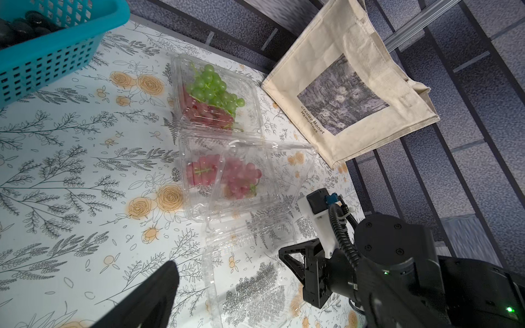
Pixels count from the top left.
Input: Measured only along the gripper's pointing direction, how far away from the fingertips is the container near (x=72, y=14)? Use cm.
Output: approximately 24.2 cm
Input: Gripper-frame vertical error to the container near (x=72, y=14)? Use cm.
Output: 14.3 cm up
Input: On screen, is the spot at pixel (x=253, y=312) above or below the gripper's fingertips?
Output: below
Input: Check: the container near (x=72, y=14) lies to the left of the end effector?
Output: yes
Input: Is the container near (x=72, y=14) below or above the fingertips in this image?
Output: above
